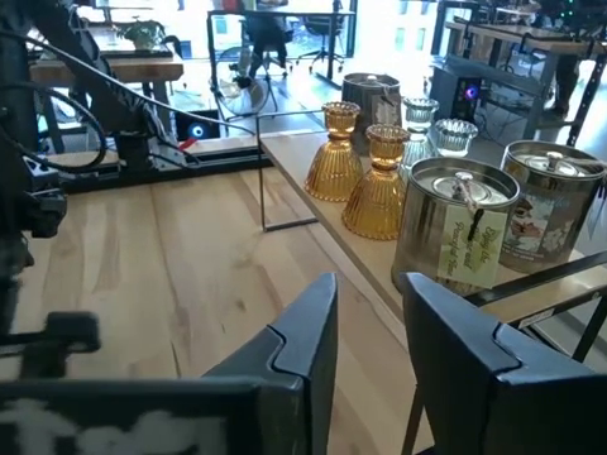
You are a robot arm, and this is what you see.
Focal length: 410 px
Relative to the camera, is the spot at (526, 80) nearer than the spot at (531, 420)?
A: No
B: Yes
A
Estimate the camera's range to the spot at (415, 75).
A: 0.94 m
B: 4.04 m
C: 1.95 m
B
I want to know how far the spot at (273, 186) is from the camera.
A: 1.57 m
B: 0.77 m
B
